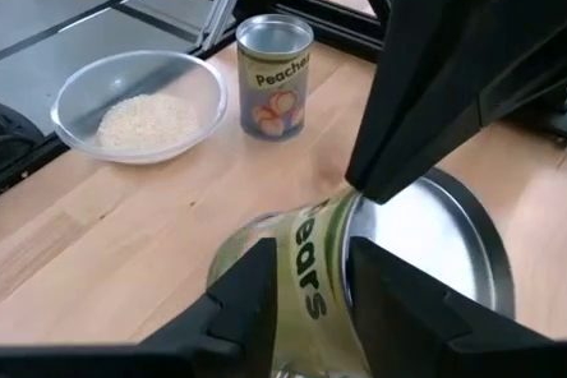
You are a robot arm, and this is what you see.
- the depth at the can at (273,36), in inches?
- 14.3 in
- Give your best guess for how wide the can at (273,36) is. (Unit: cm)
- 6.1 cm
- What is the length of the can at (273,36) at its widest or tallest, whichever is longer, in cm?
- 11.5 cm
